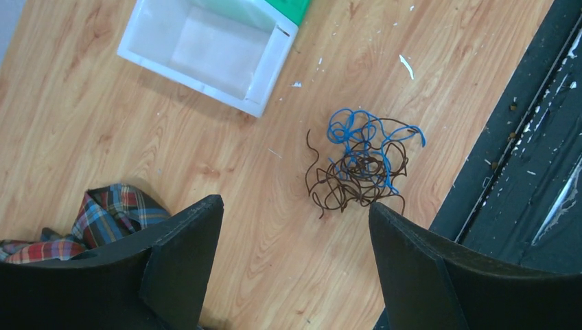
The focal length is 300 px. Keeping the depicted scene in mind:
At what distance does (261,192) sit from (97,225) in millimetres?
220

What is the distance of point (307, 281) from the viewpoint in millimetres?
383

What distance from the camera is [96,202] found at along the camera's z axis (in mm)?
403

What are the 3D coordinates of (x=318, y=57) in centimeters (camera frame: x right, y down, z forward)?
(2.8, -14.2, 38.1)

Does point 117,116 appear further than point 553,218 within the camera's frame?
Yes

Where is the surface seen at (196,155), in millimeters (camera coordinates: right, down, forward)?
(-140, -18, 415)

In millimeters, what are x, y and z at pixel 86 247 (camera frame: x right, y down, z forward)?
(-261, 99, 365)

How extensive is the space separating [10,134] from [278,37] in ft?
1.571

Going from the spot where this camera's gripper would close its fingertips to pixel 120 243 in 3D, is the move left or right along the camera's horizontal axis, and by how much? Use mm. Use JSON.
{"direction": "left", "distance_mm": 50}

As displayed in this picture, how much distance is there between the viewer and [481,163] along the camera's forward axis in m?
0.348

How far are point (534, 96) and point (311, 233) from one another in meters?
0.305

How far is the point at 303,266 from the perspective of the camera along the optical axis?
0.384 metres

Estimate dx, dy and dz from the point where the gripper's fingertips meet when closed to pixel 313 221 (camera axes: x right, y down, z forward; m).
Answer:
(0.023, 0.049, 0.232)

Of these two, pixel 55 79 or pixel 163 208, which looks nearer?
pixel 163 208

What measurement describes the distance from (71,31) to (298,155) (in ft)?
1.355

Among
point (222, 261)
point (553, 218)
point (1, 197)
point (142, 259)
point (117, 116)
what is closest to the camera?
point (142, 259)

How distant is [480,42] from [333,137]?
20.2 centimetres

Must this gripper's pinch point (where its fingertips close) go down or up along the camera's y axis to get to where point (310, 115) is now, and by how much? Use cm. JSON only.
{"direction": "up", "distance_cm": 8.7}

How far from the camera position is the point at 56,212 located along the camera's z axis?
463mm

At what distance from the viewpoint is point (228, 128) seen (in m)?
0.406

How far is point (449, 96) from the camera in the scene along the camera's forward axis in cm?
34.9

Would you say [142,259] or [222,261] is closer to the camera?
[142,259]

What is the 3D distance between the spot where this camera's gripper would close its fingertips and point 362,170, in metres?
0.233

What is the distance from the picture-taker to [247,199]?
1.311 feet

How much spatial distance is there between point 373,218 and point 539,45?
350 mm

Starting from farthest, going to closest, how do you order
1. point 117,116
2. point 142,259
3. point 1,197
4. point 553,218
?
1. point 1,197
2. point 117,116
3. point 553,218
4. point 142,259

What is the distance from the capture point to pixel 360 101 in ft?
1.213
